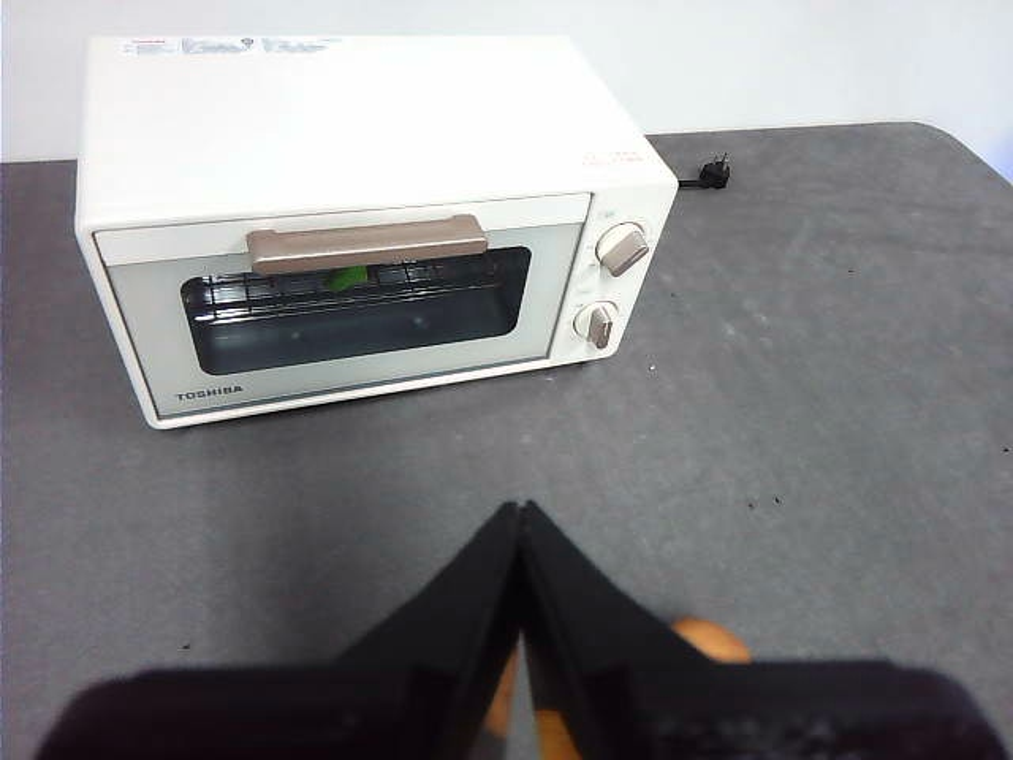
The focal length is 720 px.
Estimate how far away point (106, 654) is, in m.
0.431
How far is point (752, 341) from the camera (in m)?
0.699
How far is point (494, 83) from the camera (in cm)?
53.0
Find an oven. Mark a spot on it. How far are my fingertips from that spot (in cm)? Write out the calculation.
Where the fingertips would meet: pixel (524, 553), depth ≈ 12.3 cm
Oven: pixel (349, 119), depth ≈ 46.8 cm
Ahead = object depth - fingertip depth = 46.8 - 12.3 = 34.5 cm
Right of the fingertips ≈ -11.1 cm
Down from the fingertips ≈ -19.9 cm
Straight-line distance = sqrt(ahead^2 + right^2 + down^2) = sqrt(34.5^2 + (-11.1)^2 + (-19.9)^2) = 41.3 cm
